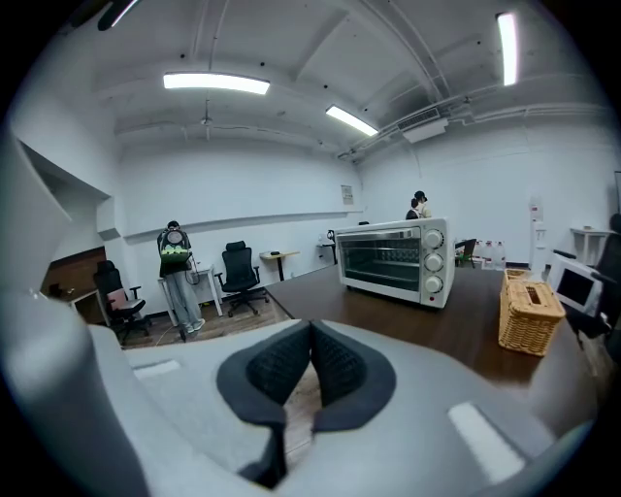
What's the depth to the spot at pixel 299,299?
Roughly 0.61 meters
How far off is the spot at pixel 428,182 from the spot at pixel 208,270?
Roughly 4.65 meters
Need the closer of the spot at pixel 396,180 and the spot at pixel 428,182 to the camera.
The spot at pixel 428,182
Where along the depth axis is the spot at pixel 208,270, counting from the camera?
Roughly 1.81 meters
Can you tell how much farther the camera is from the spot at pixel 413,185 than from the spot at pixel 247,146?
Roughly 0.59 meters
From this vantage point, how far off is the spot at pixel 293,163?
Roughly 2.98 meters
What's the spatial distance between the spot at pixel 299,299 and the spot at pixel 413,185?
Roughly 3.92 meters
